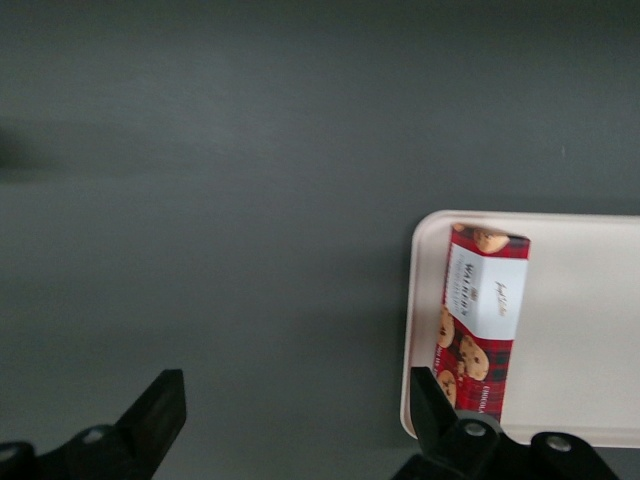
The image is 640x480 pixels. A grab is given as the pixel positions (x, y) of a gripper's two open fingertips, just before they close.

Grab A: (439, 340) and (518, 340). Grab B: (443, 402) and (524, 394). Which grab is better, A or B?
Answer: A

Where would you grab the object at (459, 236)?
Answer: [[438, 285], [530, 295]]

